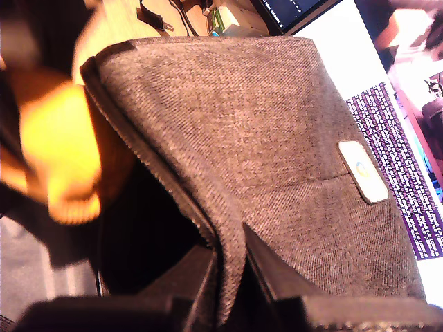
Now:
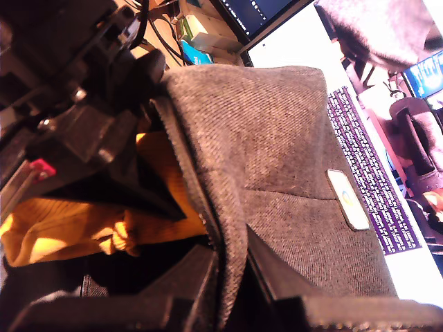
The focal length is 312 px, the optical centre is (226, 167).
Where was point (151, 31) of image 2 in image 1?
[180, 21]
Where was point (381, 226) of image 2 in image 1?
[414, 230]
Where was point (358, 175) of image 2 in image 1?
[392, 176]
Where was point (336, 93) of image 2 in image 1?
[373, 90]
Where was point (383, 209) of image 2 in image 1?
[417, 212]
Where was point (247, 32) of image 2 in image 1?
[281, 25]
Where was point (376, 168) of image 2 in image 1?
[412, 169]
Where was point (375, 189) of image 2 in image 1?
[410, 191]
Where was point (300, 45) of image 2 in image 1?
[336, 39]
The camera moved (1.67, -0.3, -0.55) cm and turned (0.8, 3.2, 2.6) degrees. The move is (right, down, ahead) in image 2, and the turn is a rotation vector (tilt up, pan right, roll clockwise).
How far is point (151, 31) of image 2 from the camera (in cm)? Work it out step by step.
Same point in image 1: (180, 21)
Lens distortion: small
Without the rotation = (180, 21) rotated by (-0.8, -3.2, -2.6) degrees = (156, 27)
Parallax in x = 156 - 151 = 5 px, too small to triangulate
Depth by eye ≈ 61.3 cm
